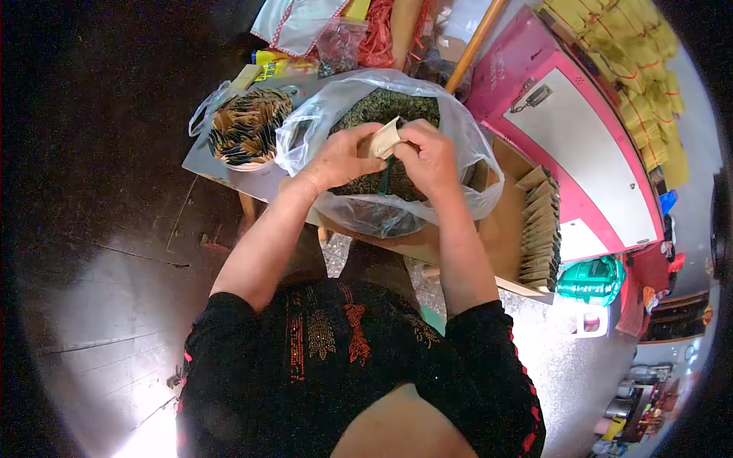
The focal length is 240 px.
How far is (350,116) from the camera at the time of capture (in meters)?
0.40

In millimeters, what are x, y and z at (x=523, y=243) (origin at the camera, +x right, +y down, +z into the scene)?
(410, 47, 544)

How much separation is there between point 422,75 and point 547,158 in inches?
22.47

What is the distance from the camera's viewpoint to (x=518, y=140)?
24.49 inches

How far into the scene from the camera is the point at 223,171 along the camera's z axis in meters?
0.41

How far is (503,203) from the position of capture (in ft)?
1.81

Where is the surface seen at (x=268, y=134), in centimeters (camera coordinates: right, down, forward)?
(-17.0, -15.0, 33.4)

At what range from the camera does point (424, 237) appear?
448mm

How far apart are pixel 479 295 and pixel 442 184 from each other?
166 mm

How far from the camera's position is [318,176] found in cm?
27.8

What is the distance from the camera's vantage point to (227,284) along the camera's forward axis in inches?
9.26

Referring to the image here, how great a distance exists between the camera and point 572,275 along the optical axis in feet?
4.12

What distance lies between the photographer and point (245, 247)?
9.94 inches

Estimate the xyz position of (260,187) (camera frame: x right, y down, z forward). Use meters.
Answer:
(-0.225, -0.079, 0.427)
